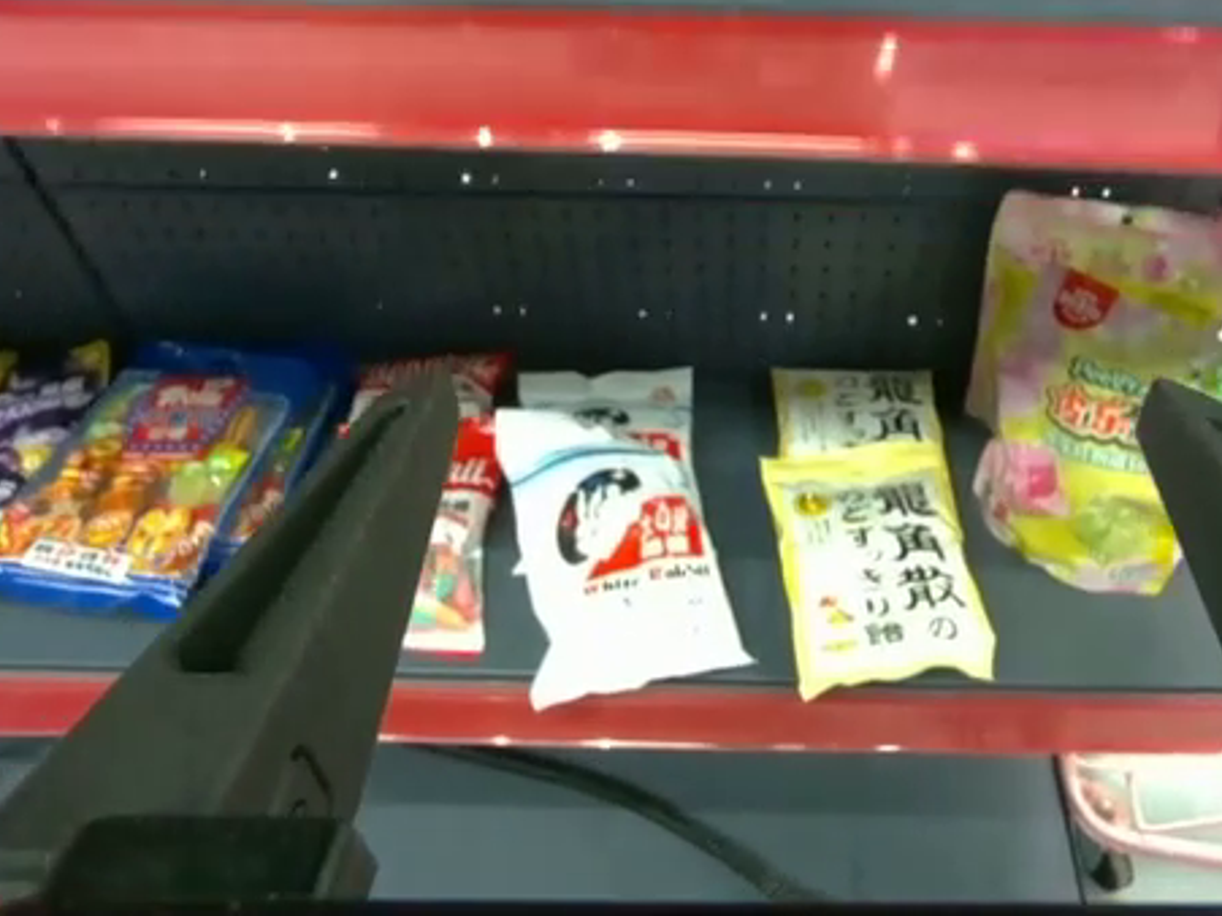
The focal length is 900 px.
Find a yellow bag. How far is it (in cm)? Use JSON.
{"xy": [887, 608], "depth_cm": 54.3}
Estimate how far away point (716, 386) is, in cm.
69.4
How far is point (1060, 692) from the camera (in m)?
0.534
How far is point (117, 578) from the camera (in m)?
0.545
